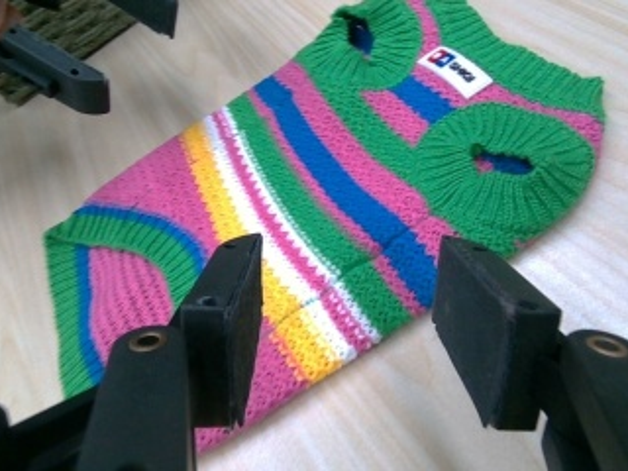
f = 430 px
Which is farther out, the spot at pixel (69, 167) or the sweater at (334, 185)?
the spot at pixel (69, 167)
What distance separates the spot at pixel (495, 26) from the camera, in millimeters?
216 millimeters
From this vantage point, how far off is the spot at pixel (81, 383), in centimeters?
19.2 centimeters
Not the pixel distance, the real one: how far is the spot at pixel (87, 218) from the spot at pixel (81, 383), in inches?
3.5 inches
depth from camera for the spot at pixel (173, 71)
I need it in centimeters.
29.1 centimeters
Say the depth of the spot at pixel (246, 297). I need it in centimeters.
8.3 centimeters
